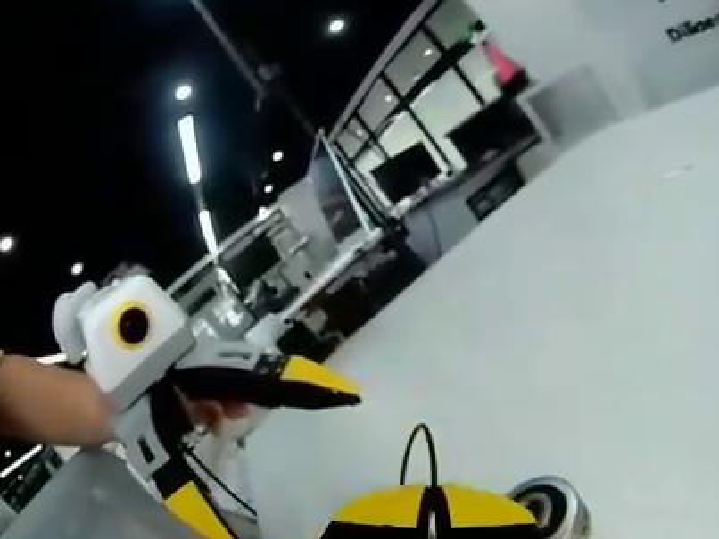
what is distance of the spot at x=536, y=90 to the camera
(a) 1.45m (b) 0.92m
(a) 1.45m
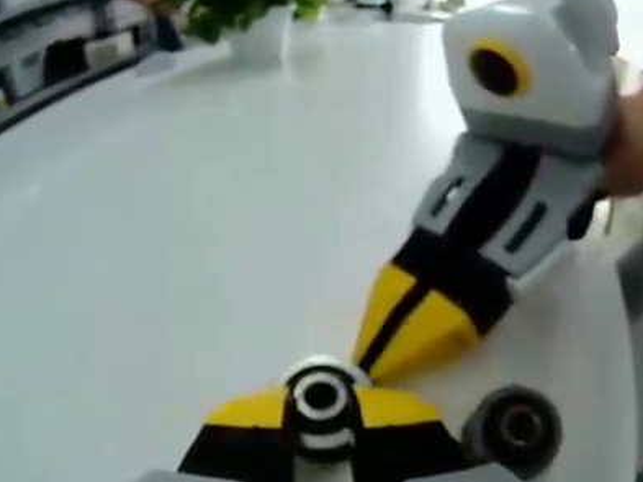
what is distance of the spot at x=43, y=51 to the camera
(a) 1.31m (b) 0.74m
(a) 1.31m
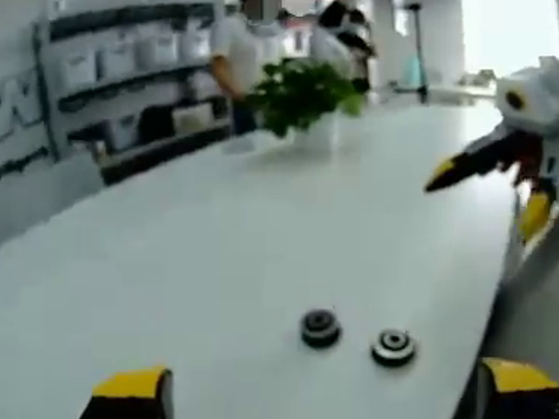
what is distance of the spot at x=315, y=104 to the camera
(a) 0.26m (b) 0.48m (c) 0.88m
(c) 0.88m
